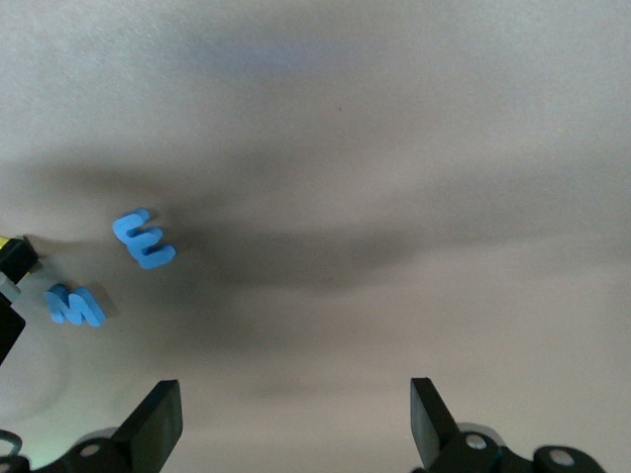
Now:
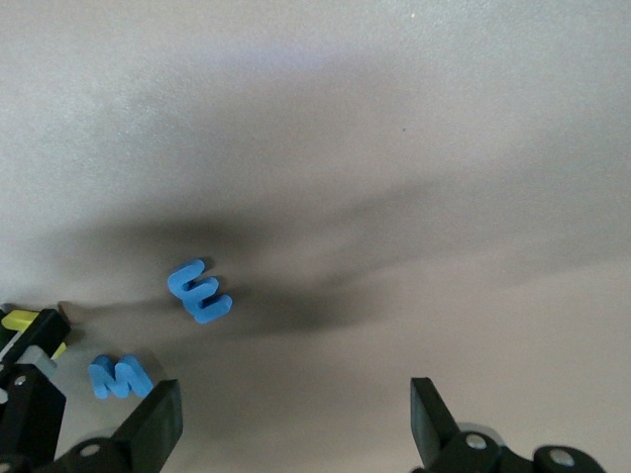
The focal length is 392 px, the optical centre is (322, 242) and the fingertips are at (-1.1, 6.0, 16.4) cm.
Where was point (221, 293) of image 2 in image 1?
[165, 243]
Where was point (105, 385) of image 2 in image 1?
[61, 312]
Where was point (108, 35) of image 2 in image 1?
out of view
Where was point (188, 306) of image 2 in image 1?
[132, 251]
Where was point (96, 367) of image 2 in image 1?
[52, 295]
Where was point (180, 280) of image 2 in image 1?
[125, 226]
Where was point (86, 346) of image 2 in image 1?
[45, 275]
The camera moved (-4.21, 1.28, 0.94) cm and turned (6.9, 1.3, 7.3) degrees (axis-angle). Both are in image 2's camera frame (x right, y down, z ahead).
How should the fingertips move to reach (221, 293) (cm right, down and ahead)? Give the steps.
Match in image 1: (165, 243)
Lens distortion: small
Without the rotation = (165, 243) rotated by (-6.9, -1.3, -7.3) degrees = (157, 312)
Parallax in x = 157 - 221 = -64 px
Pixels from centre = 157 - 322 = -165 px
Depth = (focal length * move right - pixels from centre * move ahead) / parallax = (392 * (-4.21) - (-165) * 0.94) / (-64) = (-1650.32 - (-155.1)) / (-64) = -1495.22 / (-64) = 23.4 cm
Right of the camera = (x - centre x) * depth / focal length = (221 - 322) * 23.4 / 392 = -6.0 cm
Down from the camera = (y - centre y) * depth / focal length = (293 - 242) * 23.4 / 392 = 3.0 cm
Offset = (right, down, depth) - fingertips = (-6.0, 3.0, 23.4) - (-1.1, 6.0, 16.4) = (-4.9, -3.0, 7.0) cm
Between the fingers? no
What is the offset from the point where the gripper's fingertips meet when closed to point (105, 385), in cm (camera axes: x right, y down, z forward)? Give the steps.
Match in image 1: (61, 312)
Lens distortion: small
Without the rotation = (61, 312) rotated by (-6.9, -1.3, -7.3) degrees = (53, 399)
Parallax in x = 53 - 105 = -52 px
Pixels from centre = 53 - 322 = -269 px
Depth = (focal length * move right - pixels from centre * move ahead) / parallax = (392 * (-4.21) - (-269) * 0.94) / (-52) = (-1650.32 - (-252.86)) / (-52) = -1397.46 / (-52) = 26.9 cm
Right of the camera ~ -15.1 cm
Down from the camera ~ 10.0 cm
Offset = (right, down, depth) - fingertips = (-15.1, 10.0, 26.9) - (-1.1, 6.0, 16.4) = (-14.0, 4.0, 10.5) cm
Between the fingers? no
